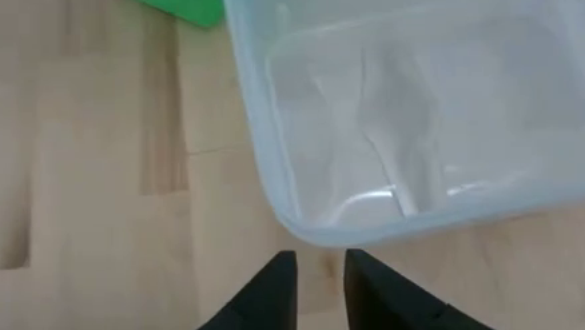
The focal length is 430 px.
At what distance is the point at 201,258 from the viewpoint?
228 millimetres

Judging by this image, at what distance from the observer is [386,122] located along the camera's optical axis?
0.809ft

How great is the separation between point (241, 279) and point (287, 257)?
0.133 m

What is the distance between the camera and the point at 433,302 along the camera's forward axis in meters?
0.075

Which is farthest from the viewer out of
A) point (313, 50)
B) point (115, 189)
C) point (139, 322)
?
point (313, 50)

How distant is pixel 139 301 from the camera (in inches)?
8.75

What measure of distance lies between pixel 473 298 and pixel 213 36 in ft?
0.689

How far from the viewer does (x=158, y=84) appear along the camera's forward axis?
0.263 meters

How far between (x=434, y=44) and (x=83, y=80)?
0.702 ft

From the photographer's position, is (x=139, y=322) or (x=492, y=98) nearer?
(x=139, y=322)

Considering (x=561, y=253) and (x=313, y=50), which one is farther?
(x=313, y=50)

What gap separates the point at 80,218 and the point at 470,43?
24.6cm

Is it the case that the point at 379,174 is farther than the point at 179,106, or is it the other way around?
the point at 179,106

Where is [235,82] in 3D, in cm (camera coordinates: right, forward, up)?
(-3.4, 26.1, 4.9)

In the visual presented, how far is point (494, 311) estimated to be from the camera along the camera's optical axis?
8.33 inches

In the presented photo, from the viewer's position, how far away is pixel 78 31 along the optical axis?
0.916ft

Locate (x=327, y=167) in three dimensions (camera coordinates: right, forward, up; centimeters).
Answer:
(1.9, 24.0, -0.2)

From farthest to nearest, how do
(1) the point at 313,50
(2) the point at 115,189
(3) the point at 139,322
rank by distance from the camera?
(1) the point at 313,50, (2) the point at 115,189, (3) the point at 139,322

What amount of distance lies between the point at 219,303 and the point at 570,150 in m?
0.203

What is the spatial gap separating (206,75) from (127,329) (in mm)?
151

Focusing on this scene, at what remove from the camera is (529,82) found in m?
0.249

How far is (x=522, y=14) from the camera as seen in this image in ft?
0.864

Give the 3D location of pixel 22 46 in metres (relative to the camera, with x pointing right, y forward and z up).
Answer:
(-0.176, 0.278, 0.077)
